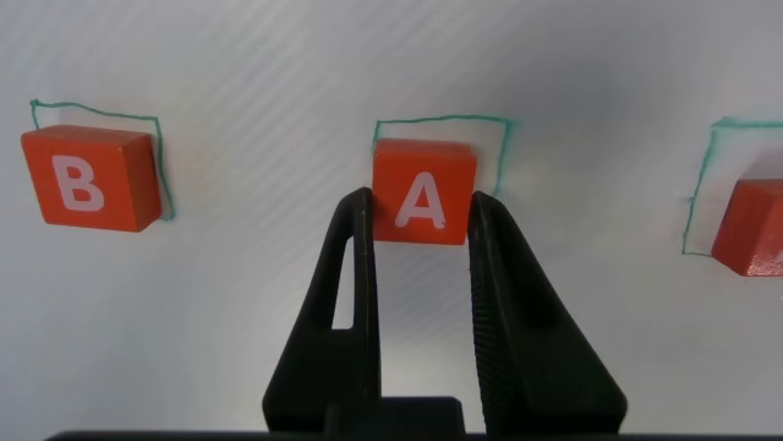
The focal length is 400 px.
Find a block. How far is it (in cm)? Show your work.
Position in the image: (91, 164)
Edges: (86, 227), (95, 129)
Size in the image = sqrt((95 - 86)^2 + (227 - 129)^2) = 98 px
True size: about 3.1 cm
Distance from the camera = focal length * true size / size in the image = 400 * 3.1 / 98 = 12.7 cm
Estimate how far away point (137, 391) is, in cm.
17.4
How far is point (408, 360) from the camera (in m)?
0.165
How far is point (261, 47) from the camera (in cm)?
11.5
